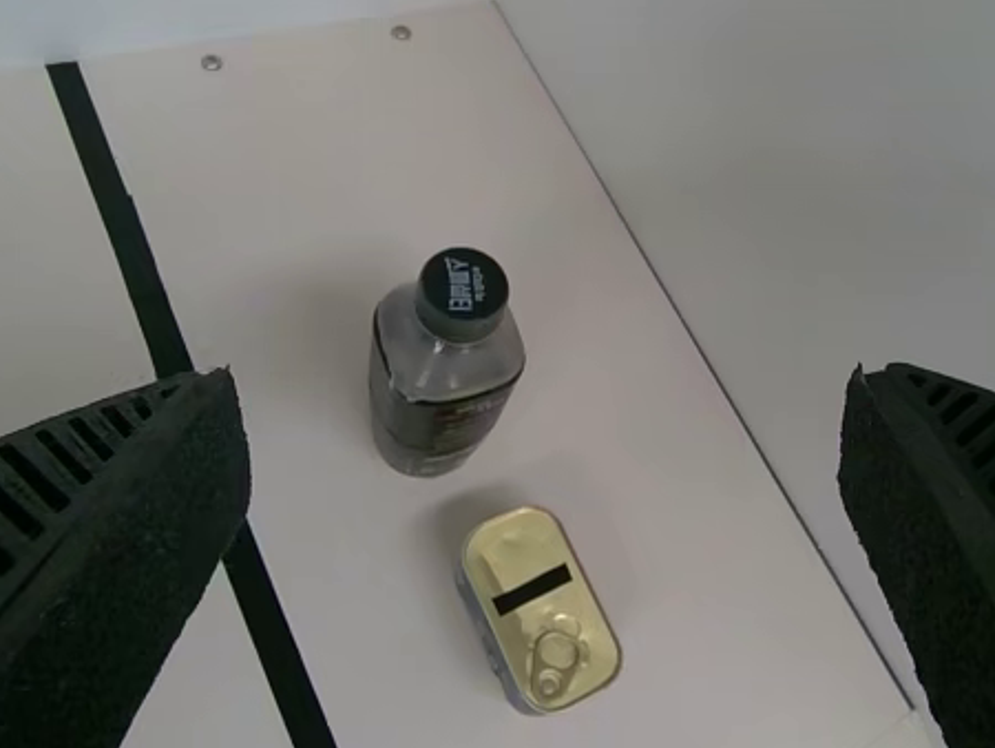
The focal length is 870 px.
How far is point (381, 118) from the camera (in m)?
0.62
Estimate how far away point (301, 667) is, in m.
0.44
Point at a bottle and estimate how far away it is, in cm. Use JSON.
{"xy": [445, 346], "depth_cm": 38.9}
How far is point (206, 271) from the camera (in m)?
0.52
